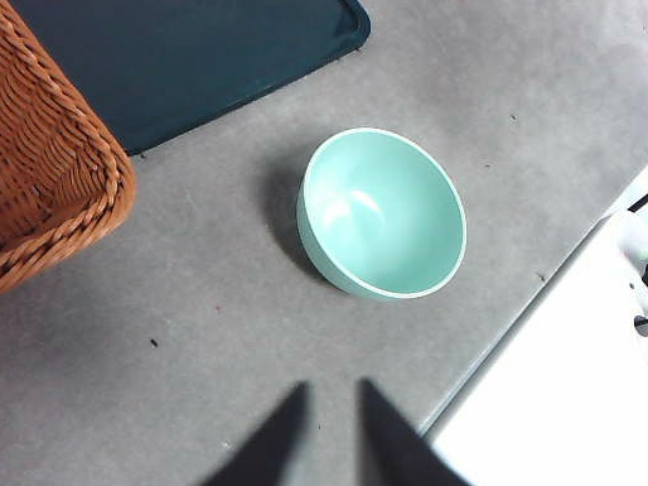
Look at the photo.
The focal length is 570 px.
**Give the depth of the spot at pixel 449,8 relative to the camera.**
~56.8 centimetres

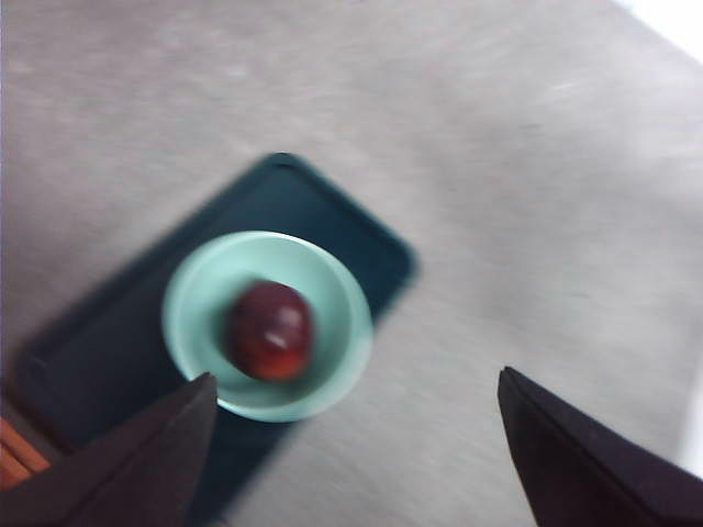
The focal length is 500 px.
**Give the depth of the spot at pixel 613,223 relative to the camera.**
~51.6 centimetres

